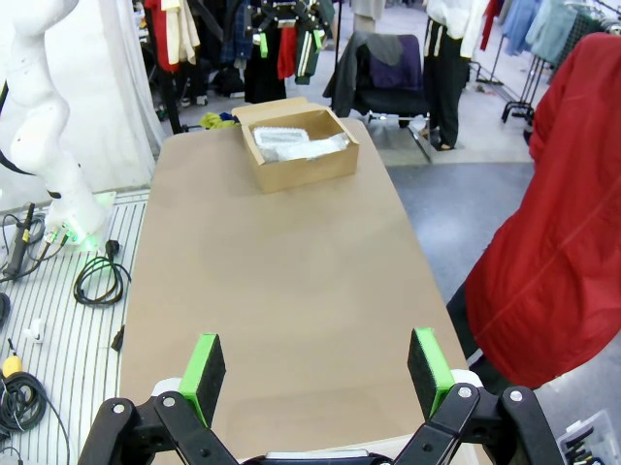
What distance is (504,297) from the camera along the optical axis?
625mm

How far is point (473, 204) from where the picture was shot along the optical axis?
84.59 inches

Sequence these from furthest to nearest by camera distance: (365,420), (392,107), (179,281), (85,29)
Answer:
(392,107), (85,29), (179,281), (365,420)

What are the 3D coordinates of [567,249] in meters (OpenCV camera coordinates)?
(0.406, 0.014, 0.456)

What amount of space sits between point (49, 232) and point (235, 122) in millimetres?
1517

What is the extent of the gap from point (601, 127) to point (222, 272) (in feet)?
2.278

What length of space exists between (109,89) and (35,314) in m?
1.294

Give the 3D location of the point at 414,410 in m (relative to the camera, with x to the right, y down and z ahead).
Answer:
(0.165, 0.269, 0.498)

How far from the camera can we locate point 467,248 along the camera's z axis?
1915 mm

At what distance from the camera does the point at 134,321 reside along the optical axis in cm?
59.2

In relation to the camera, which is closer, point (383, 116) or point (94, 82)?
point (94, 82)

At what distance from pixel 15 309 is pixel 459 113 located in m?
3.414

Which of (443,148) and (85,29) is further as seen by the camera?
(443,148)

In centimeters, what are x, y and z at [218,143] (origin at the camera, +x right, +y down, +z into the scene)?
(-25.8, -27.2, 94.6)

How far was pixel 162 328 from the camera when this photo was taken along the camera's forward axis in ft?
1.917

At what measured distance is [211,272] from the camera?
26.24 inches

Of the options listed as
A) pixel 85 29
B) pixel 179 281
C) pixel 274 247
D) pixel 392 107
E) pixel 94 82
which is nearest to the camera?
pixel 179 281

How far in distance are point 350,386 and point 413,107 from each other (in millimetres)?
2051

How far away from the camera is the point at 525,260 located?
1.842ft

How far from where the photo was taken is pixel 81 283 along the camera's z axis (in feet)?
2.532

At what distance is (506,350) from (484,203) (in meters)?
1.744

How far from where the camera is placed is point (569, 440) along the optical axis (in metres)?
1.063

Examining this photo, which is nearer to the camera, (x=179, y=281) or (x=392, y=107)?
(x=179, y=281)
